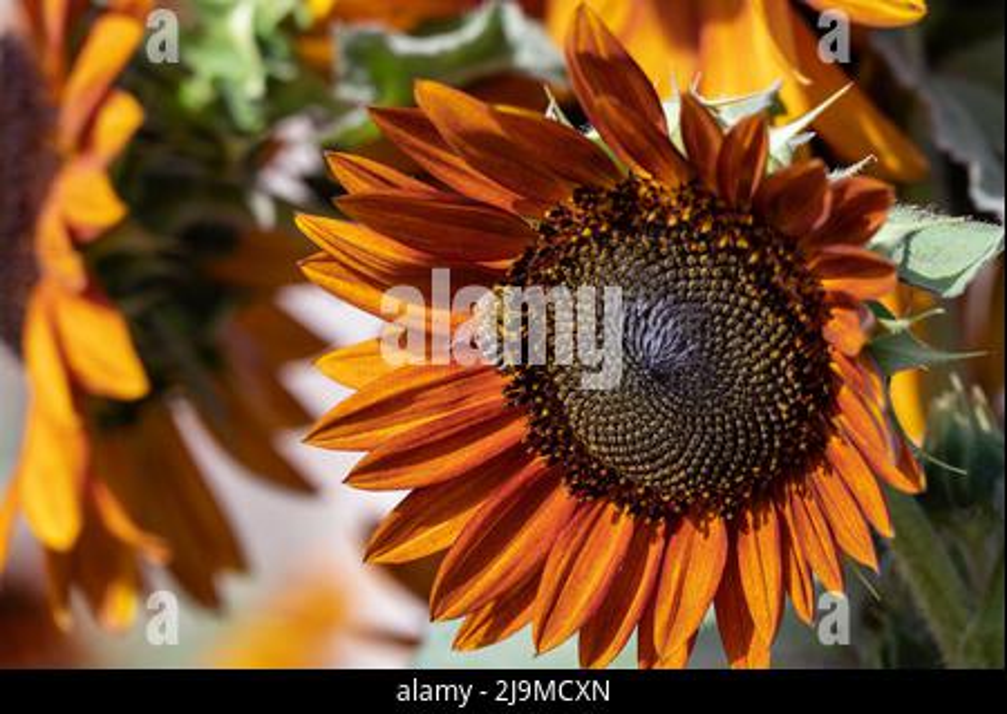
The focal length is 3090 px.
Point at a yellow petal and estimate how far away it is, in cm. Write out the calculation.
Pixel: (97, 72)
Edges: (61, 142), (126, 16)
Size in pixels = √((126 − 61)² + (142 − 16)²) = 142 px
Physical size ≈ 3.4 cm
Depth = focal length × physical size / size in pixels = 3090 × 3.4 / 142 = 74.0 cm
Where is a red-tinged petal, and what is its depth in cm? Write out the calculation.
Pixel: (441, 224)
Edges: (336, 202), (529, 242)
Size in pixels = √((529 − 336)² + (242 − 202)²) = 197 px
Physical size ≈ 3.8 cm
Depth = focal length × physical size / size in pixels = 3090 × 3.8 / 197 = 59.6 cm
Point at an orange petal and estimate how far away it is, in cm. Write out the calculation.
Pixel: (515, 144)
Edges: (417, 99), (607, 184)
Size in pixels = √((607 − 417)² + (184 − 99)²) = 208 px
Physical size ≈ 3.9 cm
Depth = focal length × physical size / size in pixels = 3090 × 3.9 / 208 = 57.9 cm
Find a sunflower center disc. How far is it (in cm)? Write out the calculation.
Pixel: (681, 352)
Edges: (623, 182), (730, 513)
Size in pixels = √((730 − 623)² + (513 − 182)²) = 348 px
Physical size ≈ 6.7 cm
Depth = focal length × physical size / size in pixels = 3090 × 6.7 / 348 = 59.5 cm
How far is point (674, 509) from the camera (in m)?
0.610
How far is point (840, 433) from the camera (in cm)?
58.4
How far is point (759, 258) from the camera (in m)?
0.586
